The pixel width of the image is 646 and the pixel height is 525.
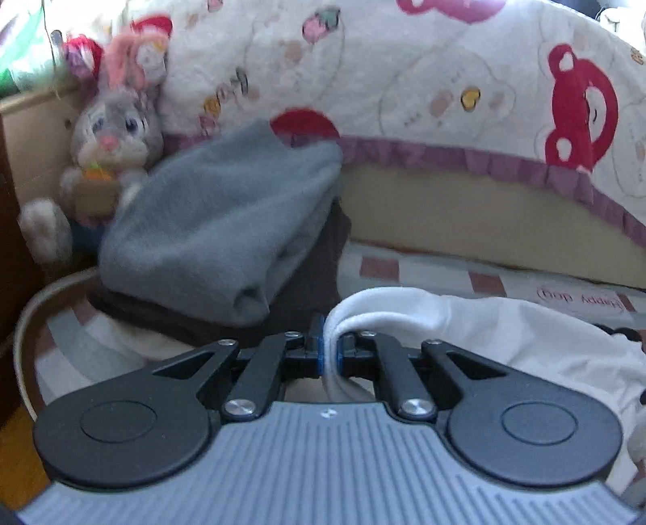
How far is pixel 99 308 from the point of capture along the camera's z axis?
268mm

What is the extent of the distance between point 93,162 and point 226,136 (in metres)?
0.30

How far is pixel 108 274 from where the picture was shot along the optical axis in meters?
0.23

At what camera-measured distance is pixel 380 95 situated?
1.442 ft

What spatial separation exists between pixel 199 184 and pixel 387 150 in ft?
1.06

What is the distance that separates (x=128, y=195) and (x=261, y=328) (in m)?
0.37

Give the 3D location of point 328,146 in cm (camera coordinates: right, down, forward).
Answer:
(0.5, -14.8, 41.1)

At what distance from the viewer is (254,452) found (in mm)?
46

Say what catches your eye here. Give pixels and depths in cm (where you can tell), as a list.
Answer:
- white quilt [403, 73]: 41.2 cm
- bed [424, 267]: 53.2 cm
- wooden panel [36, 133]

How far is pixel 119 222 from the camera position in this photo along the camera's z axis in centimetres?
23.3

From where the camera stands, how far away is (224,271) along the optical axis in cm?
20.1

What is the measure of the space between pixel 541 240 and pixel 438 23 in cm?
45.2

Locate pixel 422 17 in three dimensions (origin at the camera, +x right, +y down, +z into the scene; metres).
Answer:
(0.163, -0.386, 0.365)

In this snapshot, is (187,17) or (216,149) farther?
(187,17)

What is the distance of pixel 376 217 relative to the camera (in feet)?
1.85

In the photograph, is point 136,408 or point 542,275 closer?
point 136,408

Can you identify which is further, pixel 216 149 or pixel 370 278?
pixel 370 278

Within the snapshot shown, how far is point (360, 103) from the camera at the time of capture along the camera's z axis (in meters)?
0.45
